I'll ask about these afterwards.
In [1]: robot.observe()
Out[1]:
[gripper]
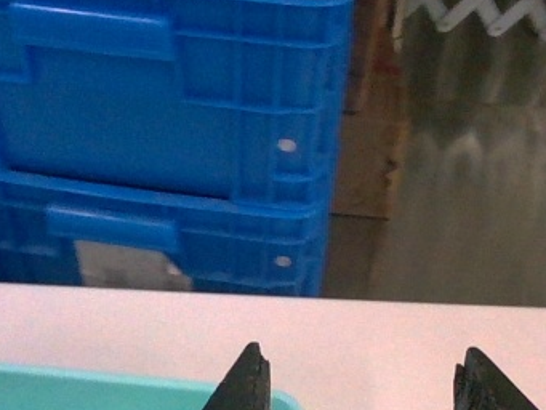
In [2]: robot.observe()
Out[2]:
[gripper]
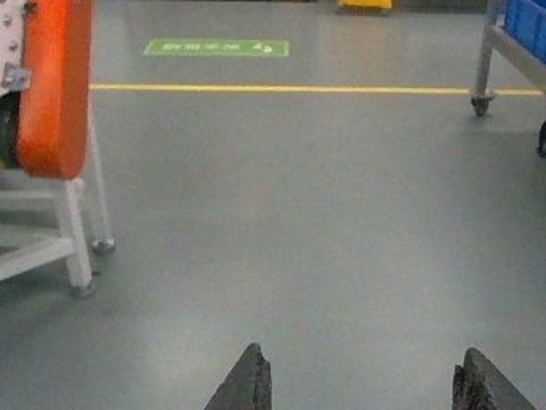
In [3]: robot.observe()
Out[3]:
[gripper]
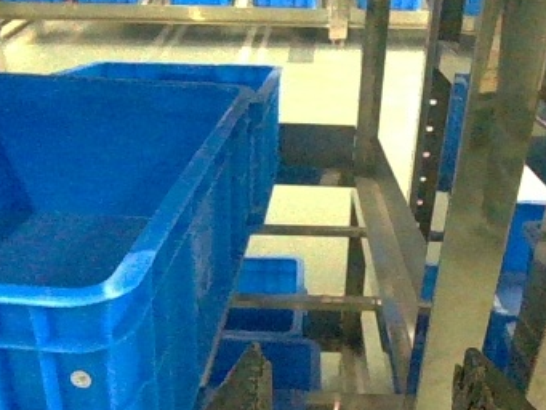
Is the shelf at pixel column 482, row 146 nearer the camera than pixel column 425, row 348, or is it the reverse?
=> the shelf at pixel column 482, row 146
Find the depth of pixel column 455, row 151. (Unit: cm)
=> 35.3 cm
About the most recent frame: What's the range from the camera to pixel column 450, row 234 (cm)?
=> 36.1 cm
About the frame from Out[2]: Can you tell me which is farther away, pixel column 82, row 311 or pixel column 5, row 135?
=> pixel column 82, row 311
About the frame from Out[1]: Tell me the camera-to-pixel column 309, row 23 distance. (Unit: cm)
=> 40.9 cm
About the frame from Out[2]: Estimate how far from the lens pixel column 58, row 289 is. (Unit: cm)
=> 169.8 cm
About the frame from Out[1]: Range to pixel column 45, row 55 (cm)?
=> 44.2 cm
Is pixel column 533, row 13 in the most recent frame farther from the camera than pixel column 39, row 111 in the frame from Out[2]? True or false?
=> false
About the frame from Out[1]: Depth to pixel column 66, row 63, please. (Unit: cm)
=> 44.3 cm
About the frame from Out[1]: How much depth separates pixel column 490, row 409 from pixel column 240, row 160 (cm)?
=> 38.9 cm
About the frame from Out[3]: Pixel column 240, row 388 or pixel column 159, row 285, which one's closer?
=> pixel column 240, row 388
